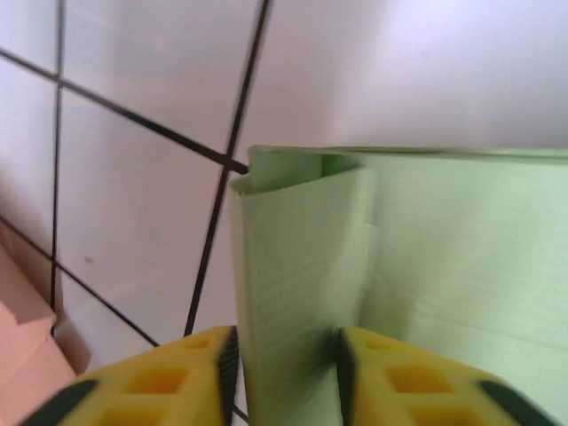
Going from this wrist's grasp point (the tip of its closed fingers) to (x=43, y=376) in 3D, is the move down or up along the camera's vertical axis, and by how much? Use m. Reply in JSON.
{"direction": "down", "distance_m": 0.076}

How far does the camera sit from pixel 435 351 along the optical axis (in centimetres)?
9.9

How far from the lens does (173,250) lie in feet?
0.48

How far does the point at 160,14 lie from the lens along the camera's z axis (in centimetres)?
12.2

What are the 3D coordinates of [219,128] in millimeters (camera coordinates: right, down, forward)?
(-21, -30, 120)

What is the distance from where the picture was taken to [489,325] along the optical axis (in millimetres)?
91

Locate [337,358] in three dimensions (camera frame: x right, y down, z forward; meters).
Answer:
(0.015, 0.040, 0.097)

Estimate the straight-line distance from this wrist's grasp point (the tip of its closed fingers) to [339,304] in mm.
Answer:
17

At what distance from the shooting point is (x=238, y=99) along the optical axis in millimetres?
114

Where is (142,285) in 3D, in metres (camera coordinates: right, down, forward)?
(-0.065, 0.033, 0.162)

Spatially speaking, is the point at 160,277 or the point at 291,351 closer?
the point at 291,351

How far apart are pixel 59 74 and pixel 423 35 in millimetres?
155

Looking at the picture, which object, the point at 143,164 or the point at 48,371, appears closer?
the point at 143,164

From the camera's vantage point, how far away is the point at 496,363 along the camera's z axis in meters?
0.09

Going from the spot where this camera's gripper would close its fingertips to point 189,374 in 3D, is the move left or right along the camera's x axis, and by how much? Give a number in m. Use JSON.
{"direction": "left", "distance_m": 0.019}

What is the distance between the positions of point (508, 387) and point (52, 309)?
234 mm

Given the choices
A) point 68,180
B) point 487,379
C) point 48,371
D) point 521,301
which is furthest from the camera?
point 48,371

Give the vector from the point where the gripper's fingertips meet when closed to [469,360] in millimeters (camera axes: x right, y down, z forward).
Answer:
(50, 6, 2)

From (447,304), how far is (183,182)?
9.9cm

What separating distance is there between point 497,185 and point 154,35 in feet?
0.40

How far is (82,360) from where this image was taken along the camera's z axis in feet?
0.68

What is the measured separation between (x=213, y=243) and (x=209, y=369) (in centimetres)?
6.8

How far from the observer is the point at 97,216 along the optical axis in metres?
0.17

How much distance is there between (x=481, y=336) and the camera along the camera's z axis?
0.305 feet

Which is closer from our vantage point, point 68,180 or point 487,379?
point 487,379

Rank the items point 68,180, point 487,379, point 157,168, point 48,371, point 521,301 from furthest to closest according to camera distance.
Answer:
1. point 48,371
2. point 68,180
3. point 157,168
4. point 521,301
5. point 487,379

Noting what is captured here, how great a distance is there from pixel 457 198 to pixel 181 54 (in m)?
0.10
